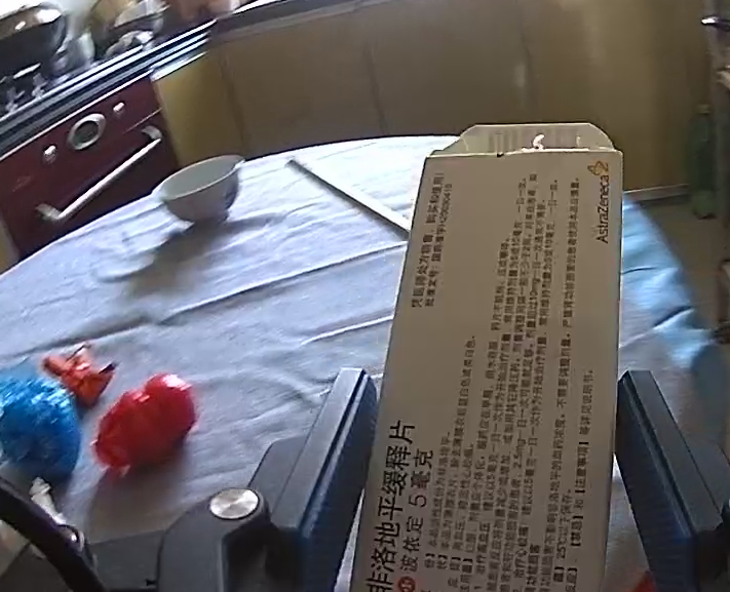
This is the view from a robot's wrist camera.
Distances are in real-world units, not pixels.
| line length pixel (154, 263) to pixel (553, 415) | 66.7 cm. |
| pixel (553, 415) observed depth | 10.9 cm. |
| pixel (307, 188) z distance from camera | 78.2 cm. |
| distance camera to pixel (178, 348) | 54.0 cm. |
